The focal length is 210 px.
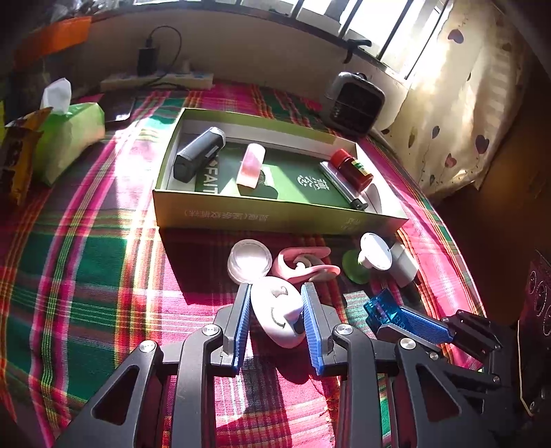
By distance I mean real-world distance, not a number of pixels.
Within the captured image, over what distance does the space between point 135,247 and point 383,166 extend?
0.429 meters

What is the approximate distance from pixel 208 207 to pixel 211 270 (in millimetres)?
42

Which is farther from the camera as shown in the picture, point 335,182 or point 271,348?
point 335,182

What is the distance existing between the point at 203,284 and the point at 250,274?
0.106 feet

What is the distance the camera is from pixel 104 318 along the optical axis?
0.295 feet

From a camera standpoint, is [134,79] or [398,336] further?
[134,79]

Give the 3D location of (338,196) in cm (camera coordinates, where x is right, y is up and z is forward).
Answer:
(7.4, 4.3, 23.4)

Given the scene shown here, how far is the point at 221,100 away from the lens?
1.053ft

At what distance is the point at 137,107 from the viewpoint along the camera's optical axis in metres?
0.237

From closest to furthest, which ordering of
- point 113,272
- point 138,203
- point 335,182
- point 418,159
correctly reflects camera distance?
point 113,272, point 138,203, point 335,182, point 418,159

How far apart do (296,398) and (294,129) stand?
0.276 metres

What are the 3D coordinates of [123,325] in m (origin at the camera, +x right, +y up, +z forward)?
(-0.089, -0.054, 0.093)

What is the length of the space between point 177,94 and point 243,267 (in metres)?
0.355

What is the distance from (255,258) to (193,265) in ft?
0.138

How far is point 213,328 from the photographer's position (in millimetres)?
80

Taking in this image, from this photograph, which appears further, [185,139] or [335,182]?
[335,182]

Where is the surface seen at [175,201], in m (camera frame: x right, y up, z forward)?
(-0.062, 0.021, 0.123)

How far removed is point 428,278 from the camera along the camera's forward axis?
0.684 ft

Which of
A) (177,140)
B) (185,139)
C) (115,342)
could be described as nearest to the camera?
(115,342)

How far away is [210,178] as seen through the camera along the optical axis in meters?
0.185

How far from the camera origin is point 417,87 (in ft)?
1.426

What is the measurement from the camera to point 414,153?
51.2 cm

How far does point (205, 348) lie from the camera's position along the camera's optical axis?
68 millimetres
